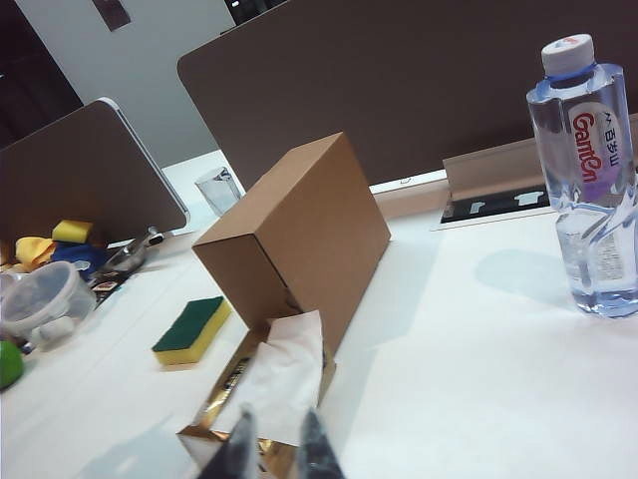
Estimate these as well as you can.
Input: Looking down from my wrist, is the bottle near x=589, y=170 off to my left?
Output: no
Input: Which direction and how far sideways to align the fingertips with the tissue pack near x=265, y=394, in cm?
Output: For the tissue pack near x=265, y=394: 4.9cm to the left.
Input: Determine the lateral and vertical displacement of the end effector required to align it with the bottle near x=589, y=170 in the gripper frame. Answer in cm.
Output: To line the gripper up with the bottle near x=589, y=170 in its own frame, it should move 19.4cm to the right and 4.8cm down.
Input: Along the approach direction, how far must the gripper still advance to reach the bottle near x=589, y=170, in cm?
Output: Around 24.7cm forward.
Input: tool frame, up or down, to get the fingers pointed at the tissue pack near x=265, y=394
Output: For pointing at the tissue pack near x=265, y=394, the required vertical shift in the gripper's frame is down.
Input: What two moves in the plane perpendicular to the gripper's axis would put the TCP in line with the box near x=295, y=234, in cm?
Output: Aligning the claw with the box near x=295, y=234 in the gripper frame takes 2.9cm to the left and 16.2cm down.
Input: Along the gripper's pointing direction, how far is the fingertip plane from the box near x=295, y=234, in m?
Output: The box near x=295, y=234 is 0.342m ahead.
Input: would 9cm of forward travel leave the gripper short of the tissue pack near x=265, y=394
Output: yes
